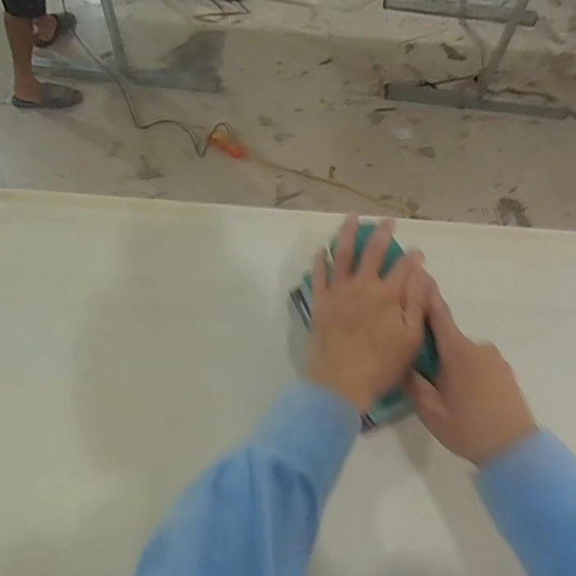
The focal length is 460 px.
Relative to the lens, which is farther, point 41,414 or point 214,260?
point 214,260

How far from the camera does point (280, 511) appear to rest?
0.293 meters

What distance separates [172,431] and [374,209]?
52.29 inches

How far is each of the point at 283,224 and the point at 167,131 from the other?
4.699ft

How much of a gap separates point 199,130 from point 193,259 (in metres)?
1.394

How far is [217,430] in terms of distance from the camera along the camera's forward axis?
1.978ft

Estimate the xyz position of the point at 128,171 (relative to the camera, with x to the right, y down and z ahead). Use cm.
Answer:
(-58.3, -42.4, 169.8)

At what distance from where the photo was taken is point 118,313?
577 millimetres

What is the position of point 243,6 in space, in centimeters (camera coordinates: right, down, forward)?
(-21.7, -136.7, 225.9)

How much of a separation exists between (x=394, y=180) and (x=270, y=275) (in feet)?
5.155

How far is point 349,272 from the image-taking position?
40.8cm

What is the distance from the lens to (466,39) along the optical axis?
2314 millimetres

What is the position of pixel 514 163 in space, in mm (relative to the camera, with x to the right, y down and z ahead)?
(980, -539, 2014)

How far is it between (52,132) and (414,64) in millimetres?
1684

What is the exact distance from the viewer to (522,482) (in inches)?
12.30

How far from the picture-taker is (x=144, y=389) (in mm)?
568

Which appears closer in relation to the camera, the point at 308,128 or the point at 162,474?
the point at 162,474

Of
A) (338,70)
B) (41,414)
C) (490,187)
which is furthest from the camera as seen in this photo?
(338,70)

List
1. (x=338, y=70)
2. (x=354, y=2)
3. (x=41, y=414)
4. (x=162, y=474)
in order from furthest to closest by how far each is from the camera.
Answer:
1. (x=354, y=2)
2. (x=338, y=70)
3. (x=162, y=474)
4. (x=41, y=414)

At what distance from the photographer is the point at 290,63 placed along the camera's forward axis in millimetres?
2161

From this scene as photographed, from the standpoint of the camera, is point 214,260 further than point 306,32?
No

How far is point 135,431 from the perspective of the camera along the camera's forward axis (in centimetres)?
53.9

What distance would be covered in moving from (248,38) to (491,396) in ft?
7.631
